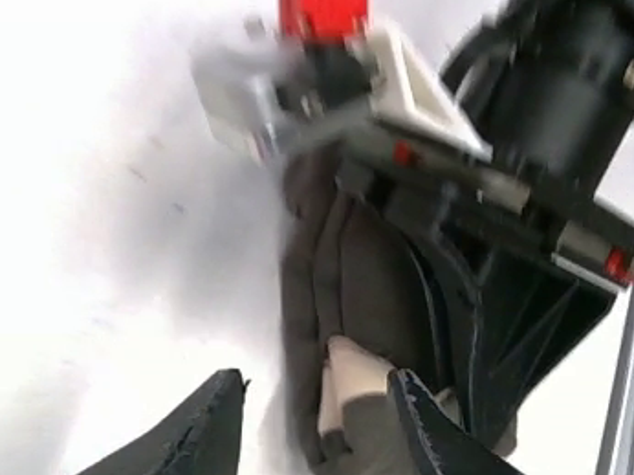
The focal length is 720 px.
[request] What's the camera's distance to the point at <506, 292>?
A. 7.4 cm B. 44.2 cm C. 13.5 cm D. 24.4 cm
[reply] D.
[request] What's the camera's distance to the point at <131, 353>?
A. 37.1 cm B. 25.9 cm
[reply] B.
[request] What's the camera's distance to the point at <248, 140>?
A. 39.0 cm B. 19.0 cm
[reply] B.
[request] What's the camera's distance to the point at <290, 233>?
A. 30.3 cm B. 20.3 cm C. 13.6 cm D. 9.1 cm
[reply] A.
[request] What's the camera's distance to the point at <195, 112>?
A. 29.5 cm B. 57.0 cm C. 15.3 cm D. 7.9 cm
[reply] A.
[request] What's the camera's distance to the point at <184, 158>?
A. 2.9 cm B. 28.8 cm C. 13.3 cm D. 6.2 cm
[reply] B.
